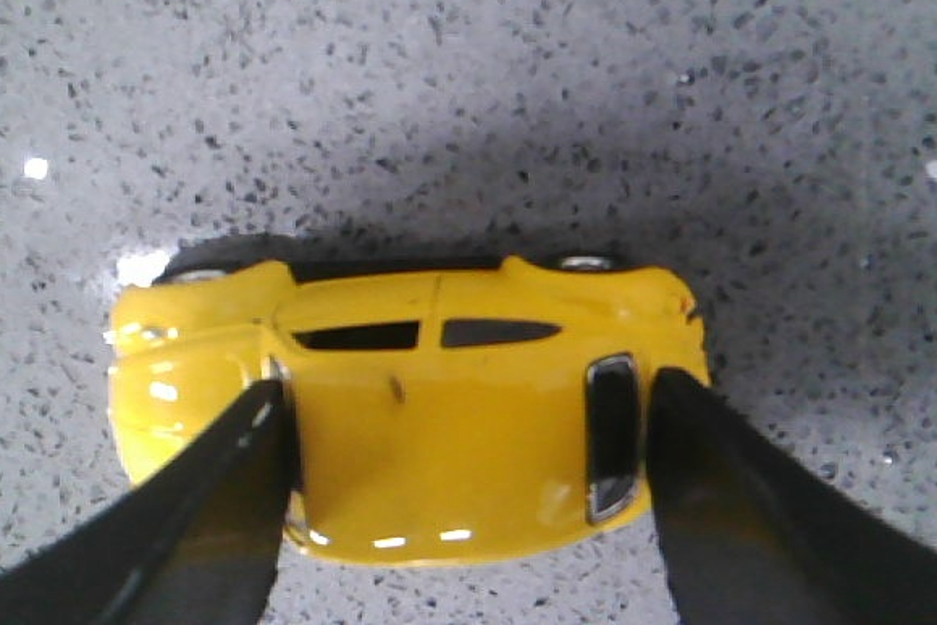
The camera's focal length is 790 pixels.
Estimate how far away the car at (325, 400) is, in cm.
11.7
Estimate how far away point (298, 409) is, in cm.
10.7
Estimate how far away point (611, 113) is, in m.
0.145
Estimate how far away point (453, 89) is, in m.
0.145
